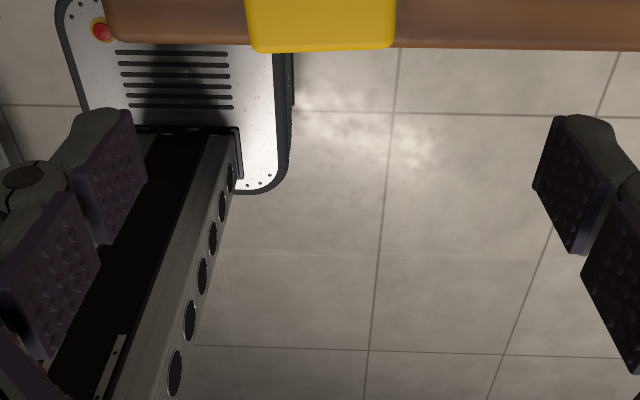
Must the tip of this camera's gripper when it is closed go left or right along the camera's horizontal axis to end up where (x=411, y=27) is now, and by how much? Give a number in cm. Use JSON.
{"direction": "right", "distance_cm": 5.8}

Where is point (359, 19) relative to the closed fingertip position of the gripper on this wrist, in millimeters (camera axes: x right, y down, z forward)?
(18, -91, 166)

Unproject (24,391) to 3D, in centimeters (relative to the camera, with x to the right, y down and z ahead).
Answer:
(-4.1, 2.6, 7.2)

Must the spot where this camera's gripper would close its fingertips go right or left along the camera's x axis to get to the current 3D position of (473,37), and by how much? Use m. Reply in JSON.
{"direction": "right", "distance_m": 0.101}

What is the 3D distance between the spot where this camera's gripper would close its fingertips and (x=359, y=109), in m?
1.184

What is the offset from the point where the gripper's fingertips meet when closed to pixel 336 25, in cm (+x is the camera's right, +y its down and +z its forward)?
(0.5, -8.9, 16.8)

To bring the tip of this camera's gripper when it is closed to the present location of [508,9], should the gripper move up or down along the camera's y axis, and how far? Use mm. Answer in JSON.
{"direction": "up", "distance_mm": 113}

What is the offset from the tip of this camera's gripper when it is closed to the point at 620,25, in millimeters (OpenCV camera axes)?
(198, -103, 212)

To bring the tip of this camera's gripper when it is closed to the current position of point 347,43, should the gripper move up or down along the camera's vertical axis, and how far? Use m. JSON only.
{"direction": "up", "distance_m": 0.080}

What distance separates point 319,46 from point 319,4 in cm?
2.5

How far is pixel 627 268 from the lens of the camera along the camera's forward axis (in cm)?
9.9

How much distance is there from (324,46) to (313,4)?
0.026 metres

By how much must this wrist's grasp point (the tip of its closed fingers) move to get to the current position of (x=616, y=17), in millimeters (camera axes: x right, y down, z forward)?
(193, -108, 209)

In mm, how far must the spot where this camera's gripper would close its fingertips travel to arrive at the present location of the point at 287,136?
949

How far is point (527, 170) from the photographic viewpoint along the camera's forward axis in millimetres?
1399

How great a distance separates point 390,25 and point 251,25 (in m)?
0.083

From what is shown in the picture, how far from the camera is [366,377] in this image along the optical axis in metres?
2.046

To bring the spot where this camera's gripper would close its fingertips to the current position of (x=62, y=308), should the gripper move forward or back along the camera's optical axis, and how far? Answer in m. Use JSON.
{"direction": "back", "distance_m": 0.036}

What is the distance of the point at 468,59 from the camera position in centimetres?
120.8

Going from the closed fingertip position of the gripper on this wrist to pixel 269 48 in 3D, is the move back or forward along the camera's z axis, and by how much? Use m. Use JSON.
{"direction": "forward", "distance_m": 0.180}
